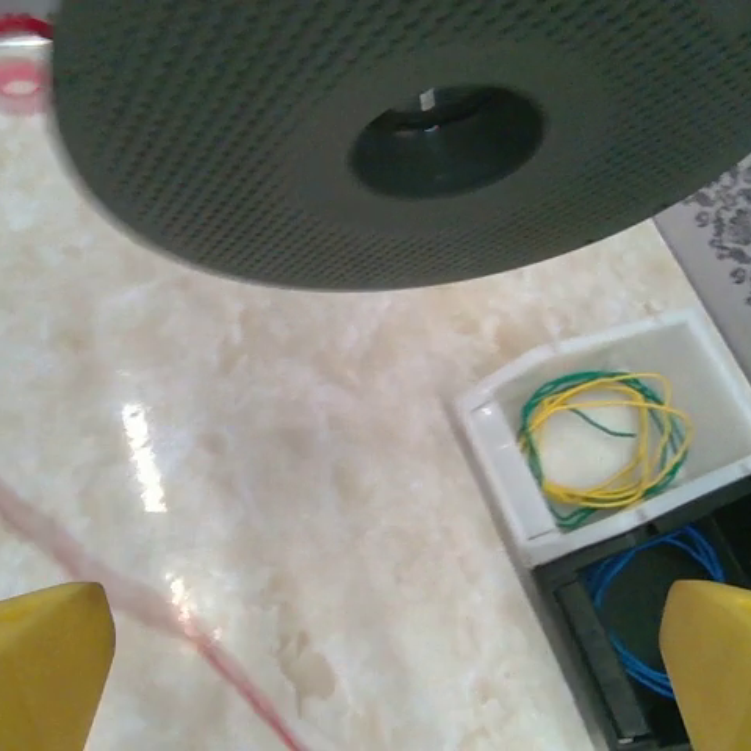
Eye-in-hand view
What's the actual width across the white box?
That'd be about 11.9 cm.
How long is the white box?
18.8 cm or so.
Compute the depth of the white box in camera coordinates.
Somewhere near 44.2 cm.
